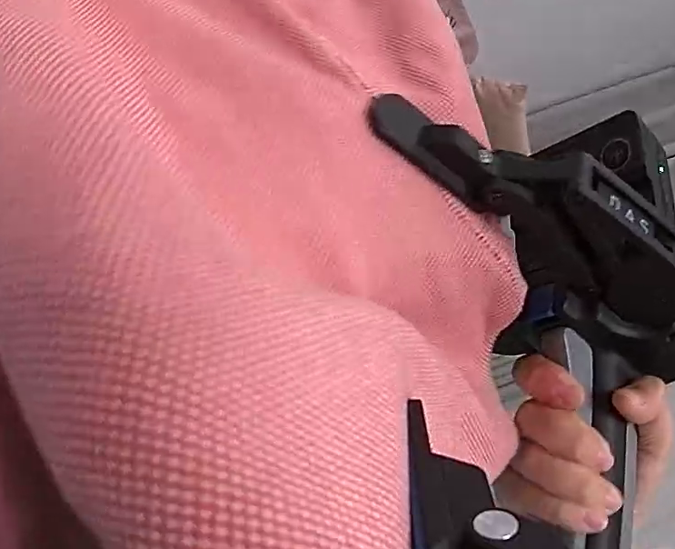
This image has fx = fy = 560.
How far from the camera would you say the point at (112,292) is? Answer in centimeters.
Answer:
7.7 cm
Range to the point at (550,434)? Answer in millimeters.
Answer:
201 mm
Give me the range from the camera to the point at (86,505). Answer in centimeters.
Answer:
6.5 cm
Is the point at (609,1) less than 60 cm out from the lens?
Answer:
No
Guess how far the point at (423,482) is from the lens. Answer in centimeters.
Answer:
8.8 cm
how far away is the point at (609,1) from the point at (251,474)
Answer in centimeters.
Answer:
173.7 cm
